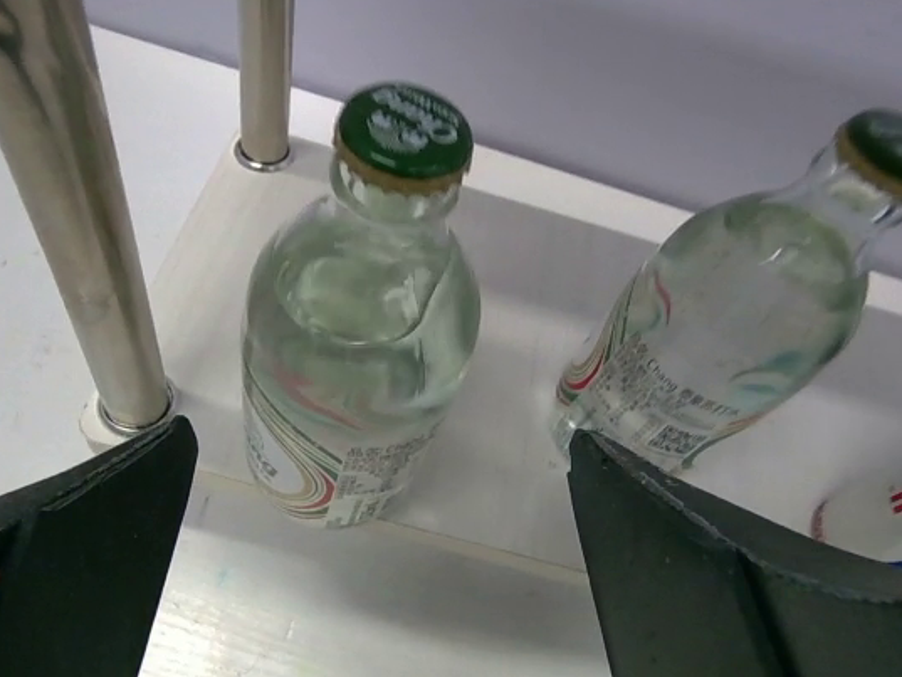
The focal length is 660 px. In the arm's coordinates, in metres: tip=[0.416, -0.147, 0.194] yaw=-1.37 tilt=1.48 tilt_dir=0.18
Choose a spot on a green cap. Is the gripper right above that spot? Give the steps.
Green cap: pixel (402, 135)
Going straight down, the gripper lands at: (305, 619)
Offset right in the image: about -0.007 m (measured parallel to the ground, though from here the point appears right of the landing spot)
Offset up in the image: about 0.036 m
Image right, in the arm's axes = (cos(yaw), sin(yaw)) = (cos(-1.37), sin(-1.37)) = (0.199, -0.980)
Image up, in the arm's axes = (-sin(yaw), cos(yaw)) = (0.980, 0.199)
Move = offset right * image right + offset up * image up = -0.007 * (0.199, -0.980) + 0.036 * (0.980, 0.199) = (0.034, 0.014) m
Target = tip + move = (0.416, -0.147) + (0.034, 0.014) = (0.450, -0.133) m
Distance to move = sqrt(0.034^2 + 0.014^2) = 0.037 m
Lined up (within 0.02 m)? 0.037 >= 0.02, so no
